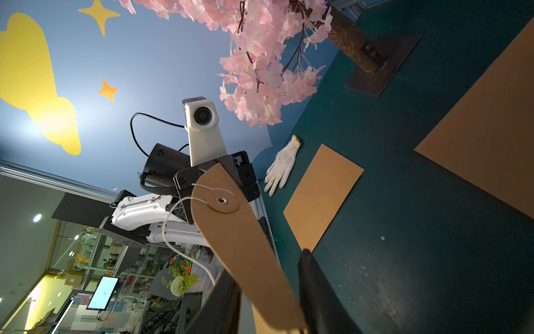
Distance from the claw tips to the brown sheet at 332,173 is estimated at 0.416m.
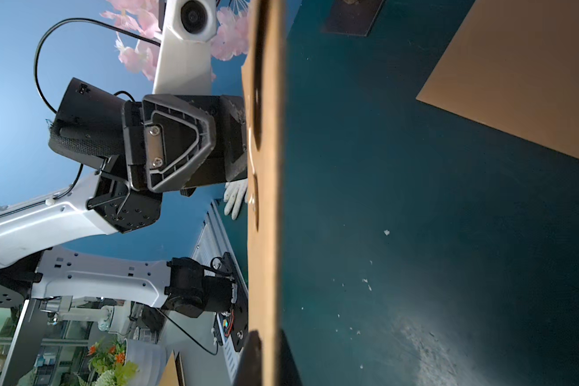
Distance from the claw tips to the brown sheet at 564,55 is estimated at 0.323m.
